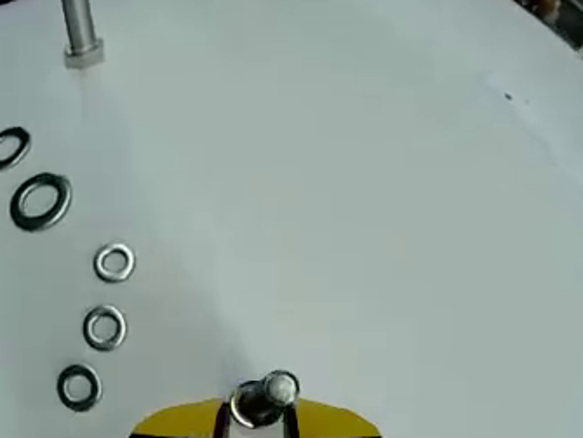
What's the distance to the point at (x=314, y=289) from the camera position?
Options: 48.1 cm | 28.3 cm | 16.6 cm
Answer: 16.6 cm
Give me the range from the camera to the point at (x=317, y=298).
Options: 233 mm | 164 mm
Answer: 164 mm
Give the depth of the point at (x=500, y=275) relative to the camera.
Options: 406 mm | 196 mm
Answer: 196 mm
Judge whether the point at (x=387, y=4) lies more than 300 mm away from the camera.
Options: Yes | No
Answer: Yes
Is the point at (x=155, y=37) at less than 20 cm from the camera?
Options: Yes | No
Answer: No
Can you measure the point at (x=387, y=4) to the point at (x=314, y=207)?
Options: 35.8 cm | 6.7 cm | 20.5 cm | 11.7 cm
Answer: 35.8 cm
